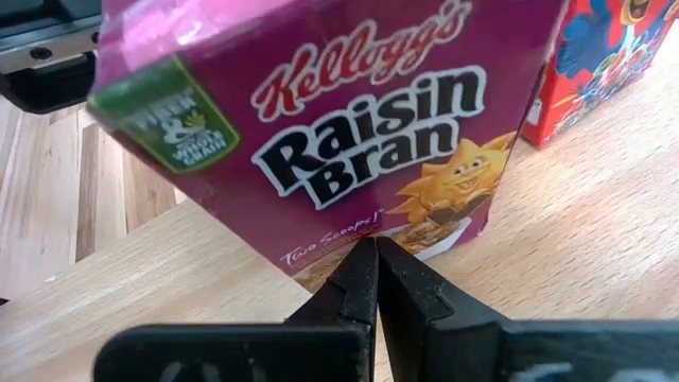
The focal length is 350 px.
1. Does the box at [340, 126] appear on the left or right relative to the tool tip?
Left.
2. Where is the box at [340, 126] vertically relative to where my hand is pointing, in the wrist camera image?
Up by 0.044 m.
